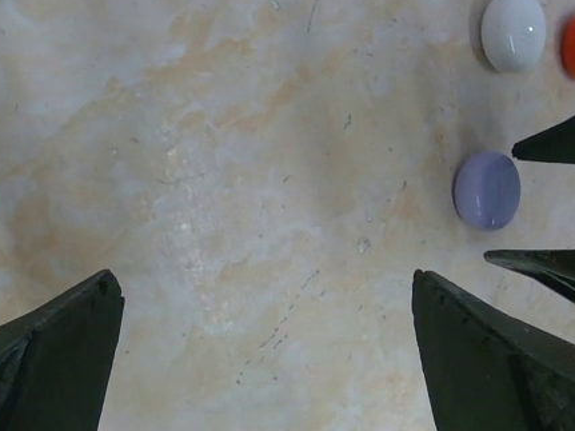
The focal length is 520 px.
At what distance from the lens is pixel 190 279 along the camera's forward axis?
0.226 metres

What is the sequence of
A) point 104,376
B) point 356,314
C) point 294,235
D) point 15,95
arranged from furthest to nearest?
point 356,314, point 294,235, point 15,95, point 104,376

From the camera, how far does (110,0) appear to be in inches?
7.78

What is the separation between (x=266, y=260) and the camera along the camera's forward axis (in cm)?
24.8

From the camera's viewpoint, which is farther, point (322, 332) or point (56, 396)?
point (322, 332)

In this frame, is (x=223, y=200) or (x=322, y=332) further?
(x=322, y=332)

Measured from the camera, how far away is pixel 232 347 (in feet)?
0.789

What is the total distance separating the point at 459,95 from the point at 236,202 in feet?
0.543

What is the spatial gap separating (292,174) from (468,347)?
0.157 metres

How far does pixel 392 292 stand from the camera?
299 mm

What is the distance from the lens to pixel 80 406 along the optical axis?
115mm

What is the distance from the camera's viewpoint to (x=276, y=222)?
24.9 centimetres

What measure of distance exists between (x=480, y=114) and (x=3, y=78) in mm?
270

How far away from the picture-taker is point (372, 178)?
283 millimetres

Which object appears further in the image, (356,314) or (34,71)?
(356,314)

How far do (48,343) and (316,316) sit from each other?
182 millimetres

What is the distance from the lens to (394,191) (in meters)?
0.293

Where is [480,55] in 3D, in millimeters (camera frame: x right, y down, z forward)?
(120, -99, 328)

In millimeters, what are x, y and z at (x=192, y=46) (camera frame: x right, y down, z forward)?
(-40, -72, 219)

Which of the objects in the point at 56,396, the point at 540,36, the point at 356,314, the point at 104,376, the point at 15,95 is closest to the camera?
the point at 56,396

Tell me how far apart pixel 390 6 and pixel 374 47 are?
26 mm

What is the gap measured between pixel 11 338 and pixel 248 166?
15.6 centimetres

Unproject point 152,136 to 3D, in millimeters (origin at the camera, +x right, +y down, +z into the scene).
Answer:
(-55, -32, 211)
